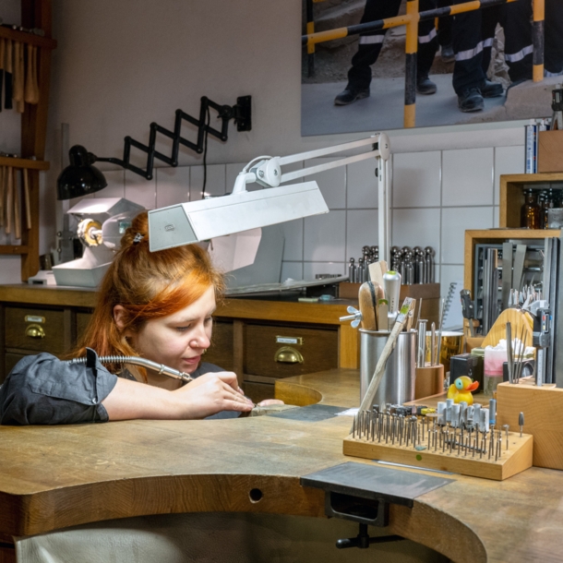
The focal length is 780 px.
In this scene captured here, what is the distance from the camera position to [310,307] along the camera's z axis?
2488 millimetres

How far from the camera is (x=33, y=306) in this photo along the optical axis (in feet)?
10.5

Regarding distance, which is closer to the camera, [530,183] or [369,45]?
[530,183]

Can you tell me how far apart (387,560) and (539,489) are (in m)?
0.26

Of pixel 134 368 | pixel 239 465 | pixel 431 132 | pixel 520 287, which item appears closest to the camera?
pixel 239 465

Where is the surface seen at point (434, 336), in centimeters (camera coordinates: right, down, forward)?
(30, 11, 152)

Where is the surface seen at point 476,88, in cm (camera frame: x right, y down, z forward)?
(68, -67, 271)

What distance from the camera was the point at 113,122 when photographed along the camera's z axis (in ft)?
12.2

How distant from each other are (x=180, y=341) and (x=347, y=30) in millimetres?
1823

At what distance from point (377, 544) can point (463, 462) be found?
199mm

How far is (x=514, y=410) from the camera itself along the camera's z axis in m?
1.14

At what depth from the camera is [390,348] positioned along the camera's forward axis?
126 cm

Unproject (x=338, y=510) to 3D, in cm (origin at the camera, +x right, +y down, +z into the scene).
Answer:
(7, 29, 98)

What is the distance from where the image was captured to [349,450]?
1121mm

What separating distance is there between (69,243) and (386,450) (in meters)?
2.88

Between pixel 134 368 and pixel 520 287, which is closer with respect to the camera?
pixel 134 368

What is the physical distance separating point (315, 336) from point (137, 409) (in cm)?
123

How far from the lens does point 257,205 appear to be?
4.12 feet

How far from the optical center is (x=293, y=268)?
318cm

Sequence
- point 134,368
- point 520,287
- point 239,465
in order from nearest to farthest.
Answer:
point 239,465
point 134,368
point 520,287

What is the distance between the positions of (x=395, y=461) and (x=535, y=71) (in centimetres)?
191

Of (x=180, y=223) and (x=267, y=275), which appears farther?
(x=267, y=275)

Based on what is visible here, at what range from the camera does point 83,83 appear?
384 centimetres
